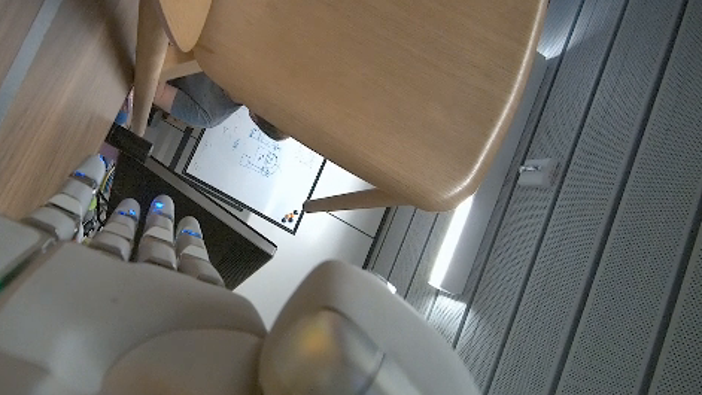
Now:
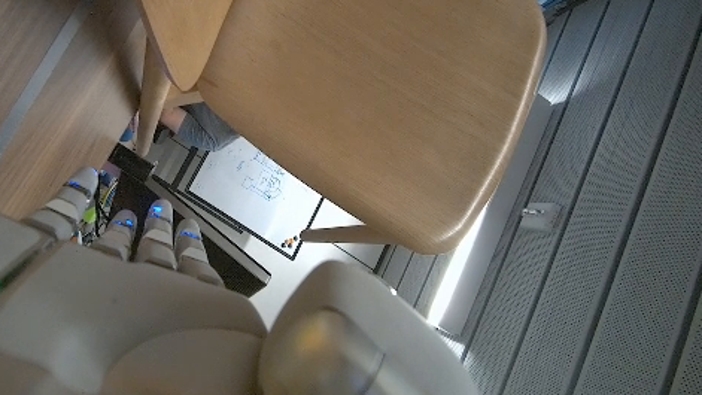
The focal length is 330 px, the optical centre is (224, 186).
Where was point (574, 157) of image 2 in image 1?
[570, 110]
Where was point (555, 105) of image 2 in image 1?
[550, 58]
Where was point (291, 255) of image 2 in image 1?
[292, 229]
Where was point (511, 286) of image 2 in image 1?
[511, 243]
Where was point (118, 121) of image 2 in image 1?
[112, 99]
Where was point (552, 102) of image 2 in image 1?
[547, 56]
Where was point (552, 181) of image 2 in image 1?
[549, 135]
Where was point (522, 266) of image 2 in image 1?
[520, 222]
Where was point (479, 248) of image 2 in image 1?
[479, 205]
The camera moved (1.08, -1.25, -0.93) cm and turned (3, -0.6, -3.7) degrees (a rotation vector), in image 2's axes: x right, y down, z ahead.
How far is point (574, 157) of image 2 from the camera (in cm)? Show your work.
Match in image 1: (570, 110)
Lens distortion: small
Without the rotation = (570, 110) rotated by (-3, 0.6, 3.7) degrees = (578, 150)
Shift in y = 150 - 157 = -7 px, too small to triangulate
Estimated depth ~ 153.6 cm
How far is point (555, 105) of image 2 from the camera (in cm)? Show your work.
Match in image 1: (550, 58)
Lens distortion: small, but non-square pixels can throw off triangulation
Estimated depth ~ 176.7 cm
